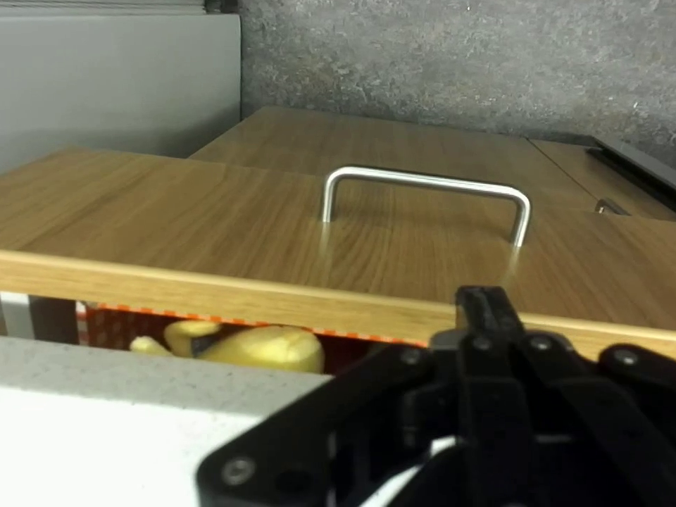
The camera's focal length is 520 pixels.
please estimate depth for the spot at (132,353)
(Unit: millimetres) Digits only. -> 212
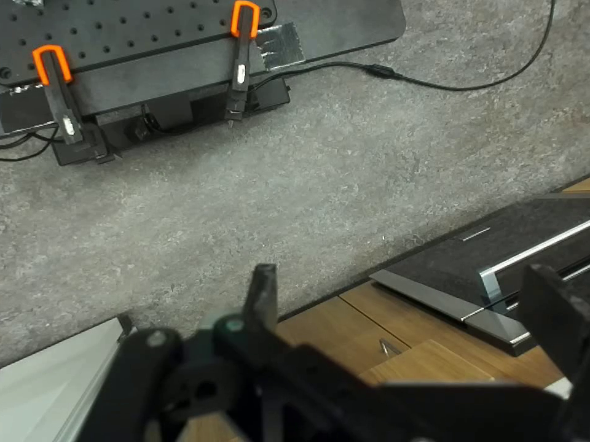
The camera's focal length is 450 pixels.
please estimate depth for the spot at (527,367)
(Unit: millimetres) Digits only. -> 550
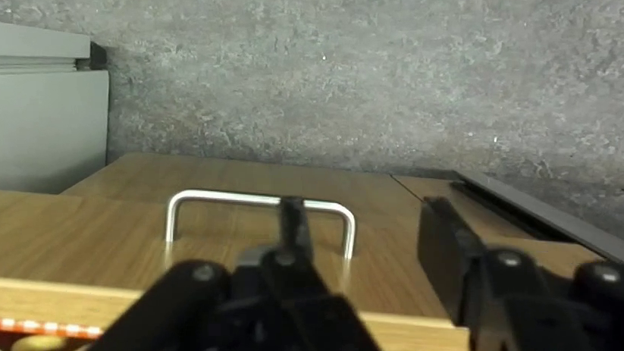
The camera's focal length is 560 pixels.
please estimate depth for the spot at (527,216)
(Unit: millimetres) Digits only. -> 641
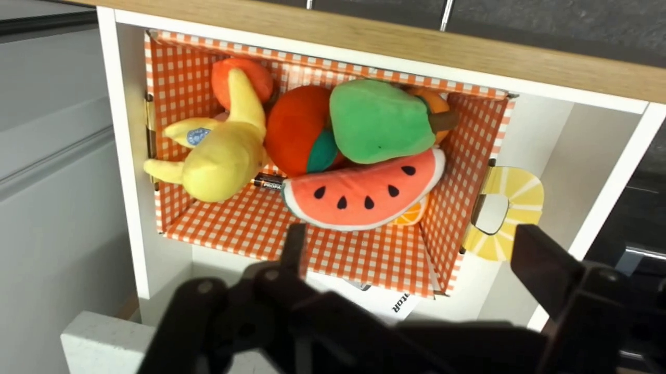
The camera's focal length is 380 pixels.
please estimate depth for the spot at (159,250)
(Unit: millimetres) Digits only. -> 449
